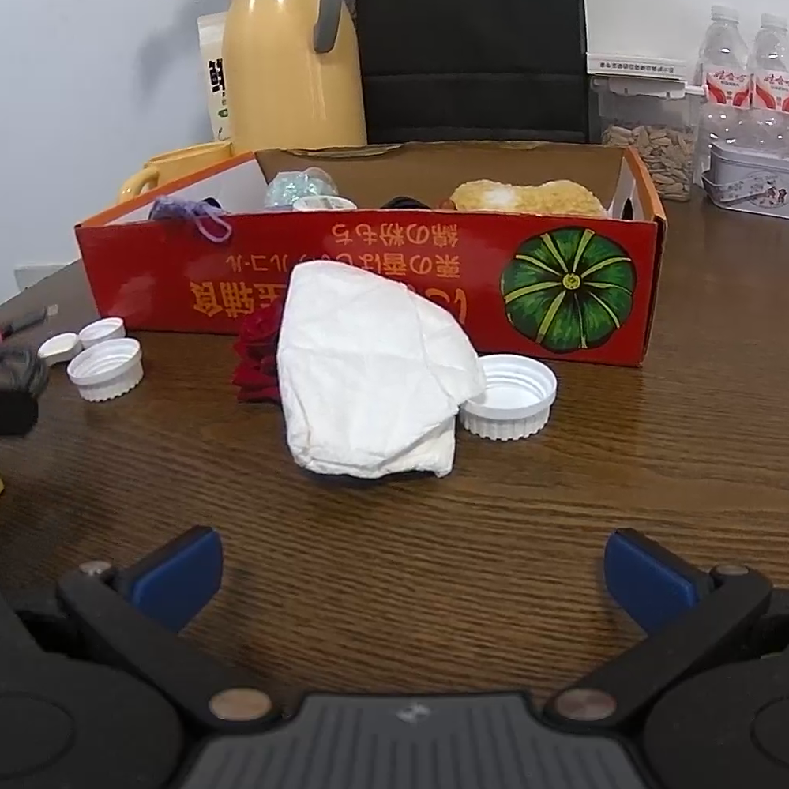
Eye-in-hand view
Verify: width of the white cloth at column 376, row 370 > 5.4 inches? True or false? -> false
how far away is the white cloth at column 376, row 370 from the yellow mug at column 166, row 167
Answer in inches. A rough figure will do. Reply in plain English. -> The straight-line distance between the yellow mug at column 166, row 167 and the white cloth at column 376, row 370 is 17 inches.
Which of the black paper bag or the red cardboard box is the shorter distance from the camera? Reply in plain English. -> The nearer to the camera, of the black paper bag and the red cardboard box, is the red cardboard box.
